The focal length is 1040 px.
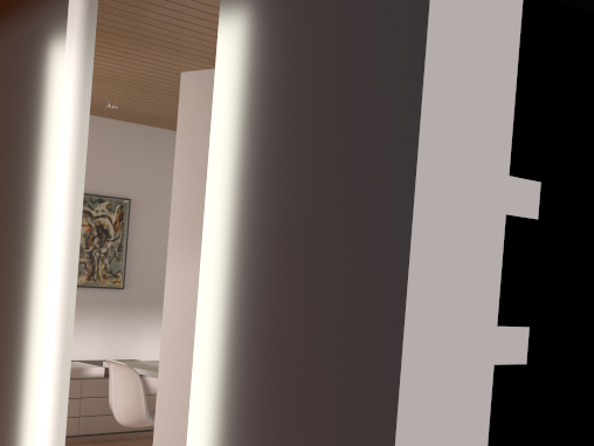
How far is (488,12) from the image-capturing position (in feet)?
7.74

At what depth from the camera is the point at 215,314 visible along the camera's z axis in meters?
2.64

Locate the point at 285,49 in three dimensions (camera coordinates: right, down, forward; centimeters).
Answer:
(-2, -41, 253)

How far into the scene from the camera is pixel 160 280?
963 cm

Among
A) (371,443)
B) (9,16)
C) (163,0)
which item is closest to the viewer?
(371,443)

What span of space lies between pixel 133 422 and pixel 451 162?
5048mm

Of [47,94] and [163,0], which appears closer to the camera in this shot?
[47,94]

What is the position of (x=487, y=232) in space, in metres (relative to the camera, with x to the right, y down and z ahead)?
(0.44, 0.02, 2.38)

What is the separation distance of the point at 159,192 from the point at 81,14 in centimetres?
636

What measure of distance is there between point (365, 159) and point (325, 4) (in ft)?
1.31

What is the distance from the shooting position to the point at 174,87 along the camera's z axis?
7177mm

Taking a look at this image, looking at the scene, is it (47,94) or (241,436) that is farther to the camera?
(47,94)

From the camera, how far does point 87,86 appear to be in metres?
3.30

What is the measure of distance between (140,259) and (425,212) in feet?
24.4

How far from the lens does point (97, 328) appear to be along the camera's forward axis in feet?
30.1

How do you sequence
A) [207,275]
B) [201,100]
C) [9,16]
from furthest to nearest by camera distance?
[201,100], [9,16], [207,275]

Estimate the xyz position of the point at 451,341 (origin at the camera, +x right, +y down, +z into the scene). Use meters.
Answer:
(0.35, 0.27, 2.30)

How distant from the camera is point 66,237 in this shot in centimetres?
325

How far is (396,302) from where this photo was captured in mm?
2208

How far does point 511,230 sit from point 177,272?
4.19 m

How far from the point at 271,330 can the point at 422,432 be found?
46 centimetres

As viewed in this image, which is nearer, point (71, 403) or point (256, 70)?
point (256, 70)

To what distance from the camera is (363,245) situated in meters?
2.29
